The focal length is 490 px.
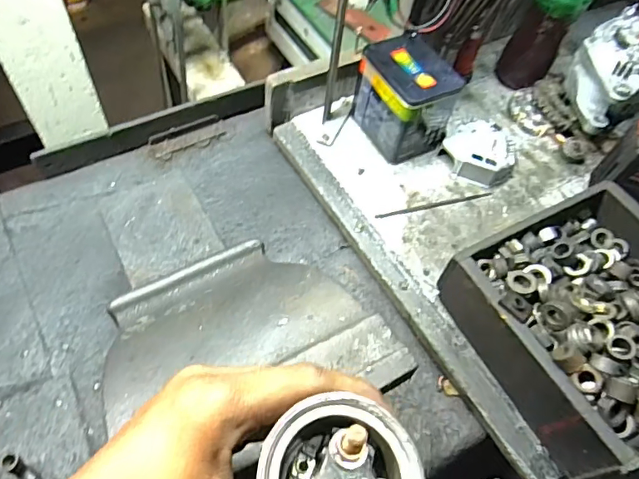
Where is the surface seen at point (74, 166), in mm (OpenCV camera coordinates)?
(-363, -108, 696)

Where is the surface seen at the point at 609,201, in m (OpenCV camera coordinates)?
(0.365, -0.049, 0.642)

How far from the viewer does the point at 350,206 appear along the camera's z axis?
69.9 centimetres

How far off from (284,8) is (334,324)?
1.022 meters

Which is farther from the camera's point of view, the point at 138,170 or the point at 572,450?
the point at 138,170

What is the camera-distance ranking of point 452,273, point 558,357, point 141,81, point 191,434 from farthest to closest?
point 141,81
point 452,273
point 558,357
point 191,434

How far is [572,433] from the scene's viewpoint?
49.7 cm

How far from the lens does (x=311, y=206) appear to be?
0.729 meters

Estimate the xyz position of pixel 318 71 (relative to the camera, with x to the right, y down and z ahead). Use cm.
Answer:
(-0.4, -24.5, 70.5)

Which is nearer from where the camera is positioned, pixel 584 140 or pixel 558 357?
pixel 558 357

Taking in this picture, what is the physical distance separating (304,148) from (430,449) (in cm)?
44.2

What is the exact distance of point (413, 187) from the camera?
71.9 cm

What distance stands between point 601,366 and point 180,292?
1.315 feet

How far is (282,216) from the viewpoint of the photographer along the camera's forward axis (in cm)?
71.6

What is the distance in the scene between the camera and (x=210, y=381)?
20.0 centimetres

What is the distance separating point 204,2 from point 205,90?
0.618ft

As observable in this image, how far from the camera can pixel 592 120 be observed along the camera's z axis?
0.758 m

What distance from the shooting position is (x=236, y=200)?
0.722 metres

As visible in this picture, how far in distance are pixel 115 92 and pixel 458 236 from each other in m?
2.316

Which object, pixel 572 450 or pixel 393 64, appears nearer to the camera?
pixel 572 450

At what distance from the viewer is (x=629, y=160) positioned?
643 millimetres

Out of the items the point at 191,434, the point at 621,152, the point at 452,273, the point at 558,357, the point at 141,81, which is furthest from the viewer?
the point at 141,81

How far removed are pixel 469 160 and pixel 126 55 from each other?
2263mm
